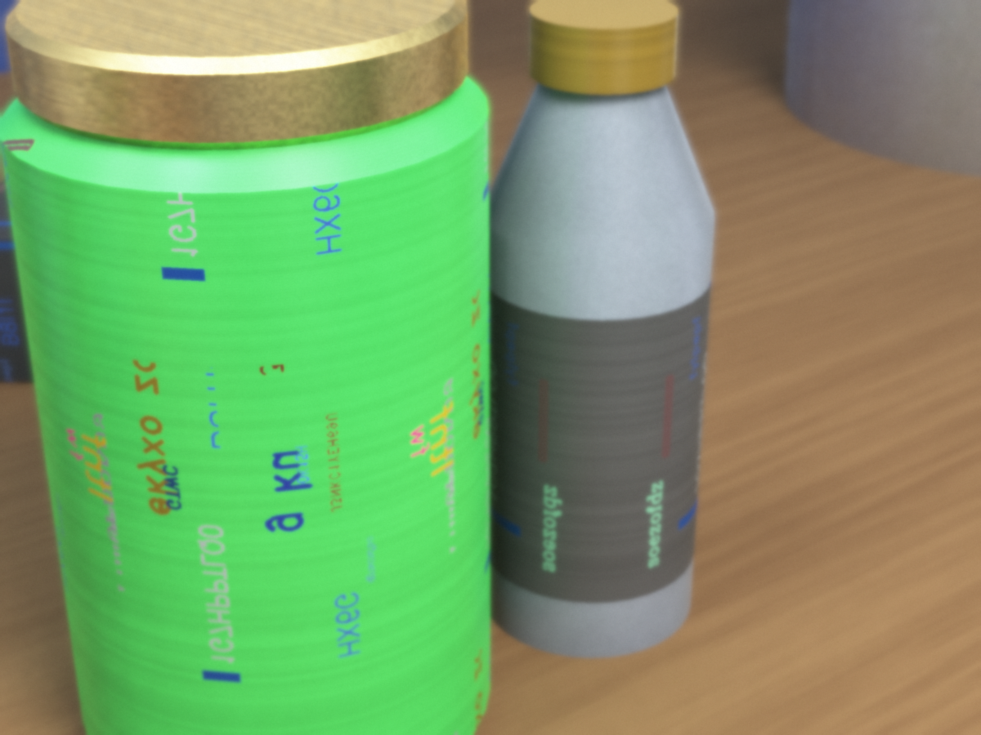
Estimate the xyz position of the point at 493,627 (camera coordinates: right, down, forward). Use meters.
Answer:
(0.001, 0.060, 0.378)

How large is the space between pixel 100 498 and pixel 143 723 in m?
0.05

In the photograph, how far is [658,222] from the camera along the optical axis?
1.068 feet

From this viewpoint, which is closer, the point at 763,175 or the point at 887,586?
the point at 887,586

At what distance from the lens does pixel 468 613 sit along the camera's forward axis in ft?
1.05

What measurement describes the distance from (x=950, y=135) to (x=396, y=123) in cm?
43.0

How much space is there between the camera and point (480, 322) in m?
0.30

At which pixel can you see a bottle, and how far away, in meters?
(597, 338), 0.332 meters

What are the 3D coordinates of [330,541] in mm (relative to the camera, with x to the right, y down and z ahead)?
(-28, 31, 287)

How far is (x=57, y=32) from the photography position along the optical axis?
26.4 cm

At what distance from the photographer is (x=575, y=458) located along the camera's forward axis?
34.5 centimetres

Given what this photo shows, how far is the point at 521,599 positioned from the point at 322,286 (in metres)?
0.13

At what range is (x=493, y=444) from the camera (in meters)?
0.36

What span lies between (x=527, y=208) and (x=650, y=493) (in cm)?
6.9

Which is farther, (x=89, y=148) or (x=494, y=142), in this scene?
(x=494, y=142)

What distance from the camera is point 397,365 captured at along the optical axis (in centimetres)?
27.9

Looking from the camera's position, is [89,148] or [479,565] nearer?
[89,148]

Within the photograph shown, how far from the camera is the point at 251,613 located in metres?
0.29
